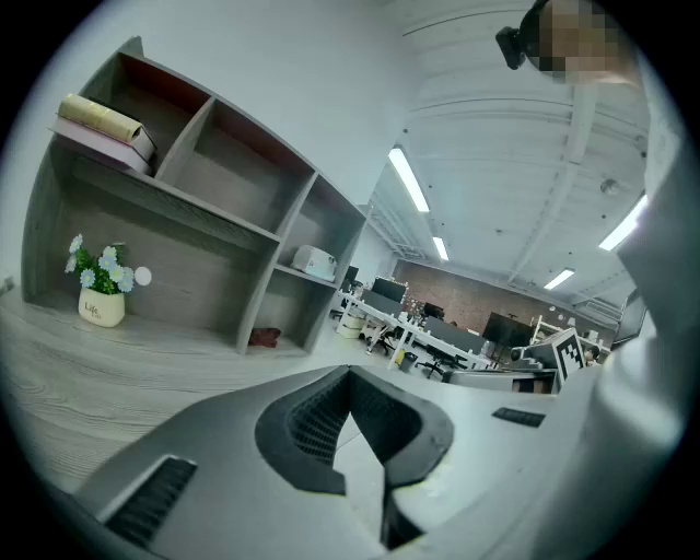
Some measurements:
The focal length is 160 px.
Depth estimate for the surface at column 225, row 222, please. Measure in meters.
around 0.37 meters

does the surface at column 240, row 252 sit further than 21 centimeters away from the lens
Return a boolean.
true

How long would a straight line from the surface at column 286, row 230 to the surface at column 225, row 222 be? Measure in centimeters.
around 18 centimeters

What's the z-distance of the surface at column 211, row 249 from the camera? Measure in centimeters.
around 38 centimeters

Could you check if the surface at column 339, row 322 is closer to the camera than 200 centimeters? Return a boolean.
false

